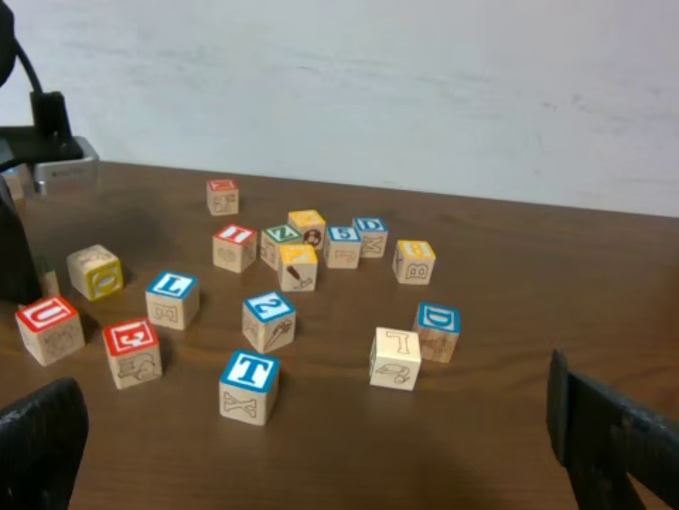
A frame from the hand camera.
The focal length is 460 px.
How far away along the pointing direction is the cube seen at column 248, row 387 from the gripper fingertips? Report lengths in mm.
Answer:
142
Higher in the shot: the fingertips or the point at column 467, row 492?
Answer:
the fingertips
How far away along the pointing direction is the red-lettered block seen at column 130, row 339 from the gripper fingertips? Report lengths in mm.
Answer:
173
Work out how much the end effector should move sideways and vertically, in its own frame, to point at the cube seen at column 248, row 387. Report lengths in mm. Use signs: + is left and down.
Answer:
[40, 114]
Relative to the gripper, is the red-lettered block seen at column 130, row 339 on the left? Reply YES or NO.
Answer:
YES
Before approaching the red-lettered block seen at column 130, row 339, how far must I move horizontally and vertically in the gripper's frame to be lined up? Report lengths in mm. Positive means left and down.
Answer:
[119, 103]
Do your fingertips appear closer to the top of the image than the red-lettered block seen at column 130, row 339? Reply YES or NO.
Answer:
NO
